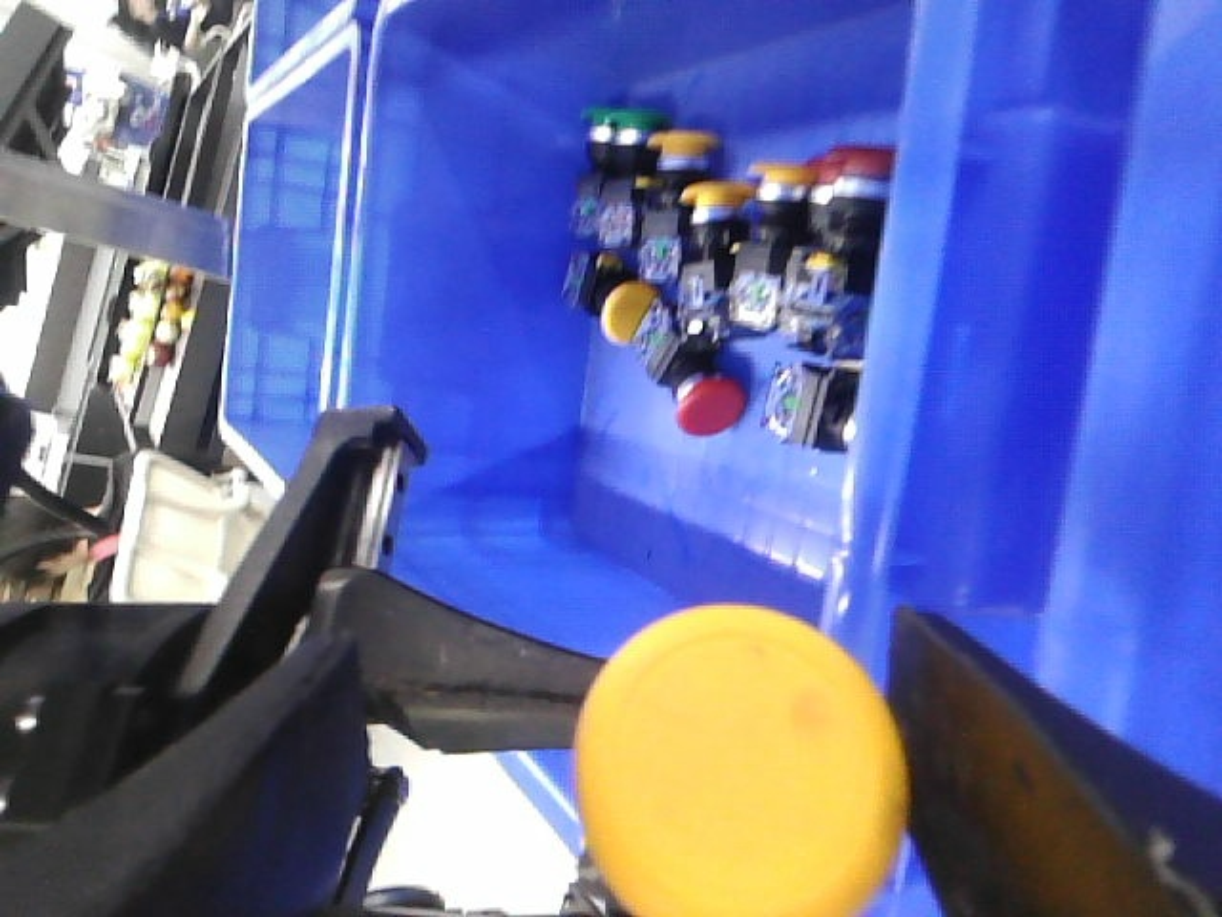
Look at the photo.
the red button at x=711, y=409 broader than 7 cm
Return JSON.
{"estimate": false}
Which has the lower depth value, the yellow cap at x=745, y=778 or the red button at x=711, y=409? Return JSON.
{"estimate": "yellow cap"}
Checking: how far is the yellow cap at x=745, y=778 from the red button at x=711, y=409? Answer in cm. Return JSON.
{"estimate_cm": 38.1}
